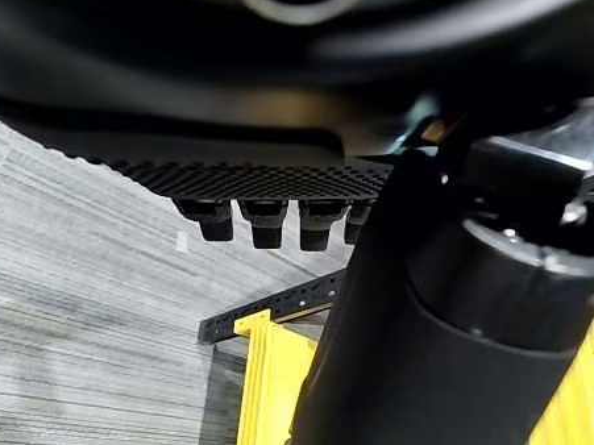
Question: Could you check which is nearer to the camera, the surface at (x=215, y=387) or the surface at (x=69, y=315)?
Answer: the surface at (x=69, y=315)

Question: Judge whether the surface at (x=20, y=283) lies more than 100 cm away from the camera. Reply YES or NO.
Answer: NO

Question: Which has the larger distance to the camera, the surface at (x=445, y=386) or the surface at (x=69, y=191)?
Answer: the surface at (x=69, y=191)

